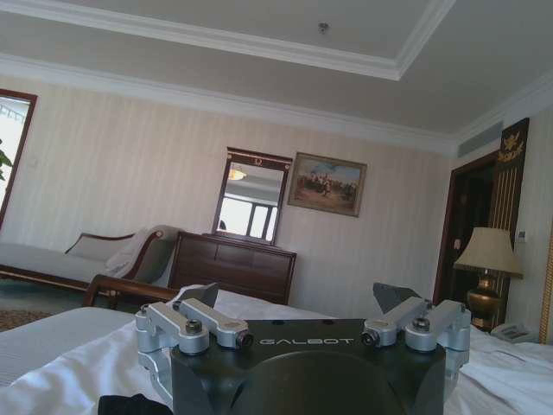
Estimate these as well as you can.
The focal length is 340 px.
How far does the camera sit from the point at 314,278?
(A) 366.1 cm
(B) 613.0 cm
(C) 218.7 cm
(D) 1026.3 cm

(A) 366.1 cm

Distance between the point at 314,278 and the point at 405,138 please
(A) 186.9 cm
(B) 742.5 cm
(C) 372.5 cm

(A) 186.9 cm

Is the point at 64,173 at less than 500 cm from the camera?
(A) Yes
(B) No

(A) Yes

